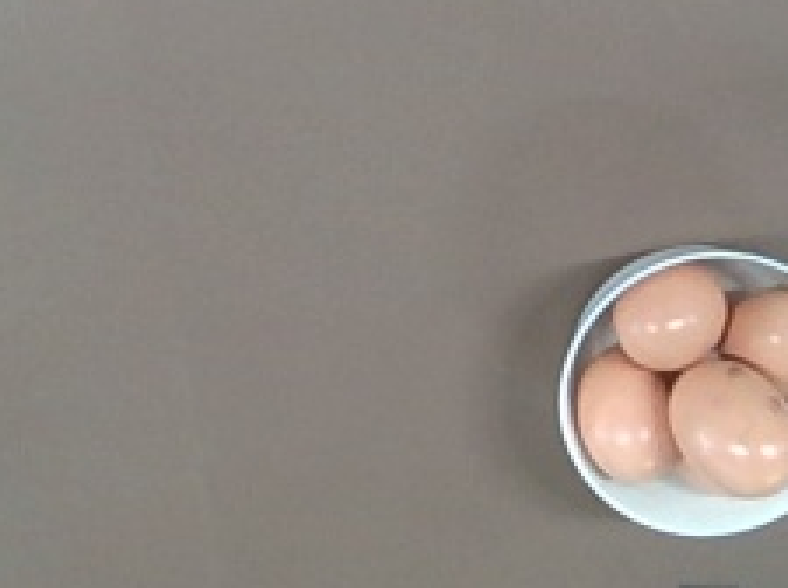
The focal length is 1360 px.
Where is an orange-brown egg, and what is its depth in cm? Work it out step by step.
Position in the image: (618, 400)
Endpoints: (612, 351), (635, 482)
Apparent size = √((635 − 612)² + (482 − 351)²) = 133 px
Real size ≈ 5.0 cm
Depth = focal length × real size ÷ apparent size = 1360 × 5.0 ÷ 133 = 51.1 cm
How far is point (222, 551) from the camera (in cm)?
58.8
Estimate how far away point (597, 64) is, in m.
0.54
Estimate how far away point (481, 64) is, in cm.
54.1
